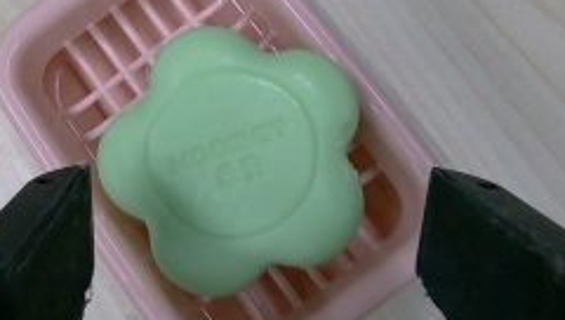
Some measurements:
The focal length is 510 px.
Input: Let me know the depth of the surface at (78, 24). A rough figure will do.
Output: The surface at (78, 24) sits about 144 millimetres away.
Input: closest to cam between the pink slatted soap dish at (27, 55) and the green flower-shaped soap at (234, 158)?
Output: Closer: the green flower-shaped soap
Input: For the log: distance between the surface at (537, 175) and the pink slatted soap dish at (27, 55)? A rough figure will do.
Output: Just about 160 millimetres.
Input: Does the surface at (537, 175) appear deeper in the image than the surface at (31, 41)?
Output: yes
Input: Who's closer to the camera, the surface at (481, 283) or the surface at (321, 238)?
Output: I'd say the surface at (481, 283).
Input: For this image, determine the depth of the surface at (420, 189). A rough figure will do.
Output: 141 millimetres from the camera.
Input: Need depth of the surface at (544, 182) from the camera. A rough figure will do.
Output: The depth is 173 millimetres.
